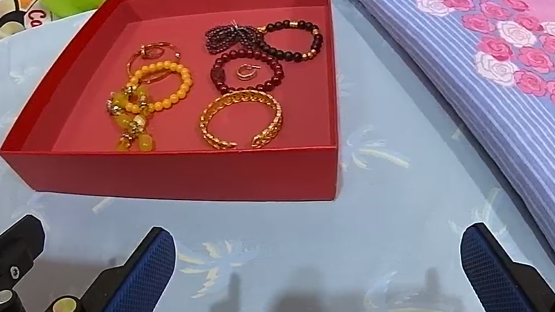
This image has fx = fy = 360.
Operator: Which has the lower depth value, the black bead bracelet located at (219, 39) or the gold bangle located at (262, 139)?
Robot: The gold bangle.
